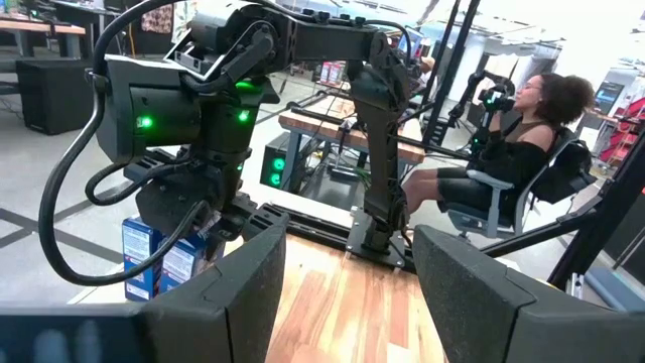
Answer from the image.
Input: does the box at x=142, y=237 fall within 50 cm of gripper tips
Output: yes
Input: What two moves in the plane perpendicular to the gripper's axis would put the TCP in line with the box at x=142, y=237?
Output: left by 22.1 cm, then down by 13.1 cm
